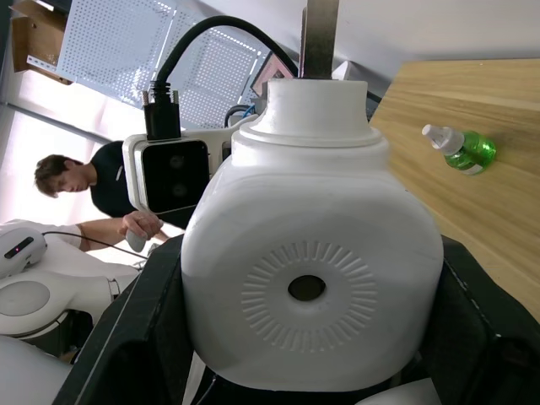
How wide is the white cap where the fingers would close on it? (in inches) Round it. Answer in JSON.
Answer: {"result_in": 1}
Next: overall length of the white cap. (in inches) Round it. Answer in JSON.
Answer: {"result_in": 2}
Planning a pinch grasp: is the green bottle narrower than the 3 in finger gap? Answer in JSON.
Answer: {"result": true}
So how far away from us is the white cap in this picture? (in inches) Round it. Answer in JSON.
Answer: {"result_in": 15}
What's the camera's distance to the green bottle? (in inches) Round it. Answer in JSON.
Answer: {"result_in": 15}
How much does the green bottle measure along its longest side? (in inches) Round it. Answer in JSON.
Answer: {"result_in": 3}
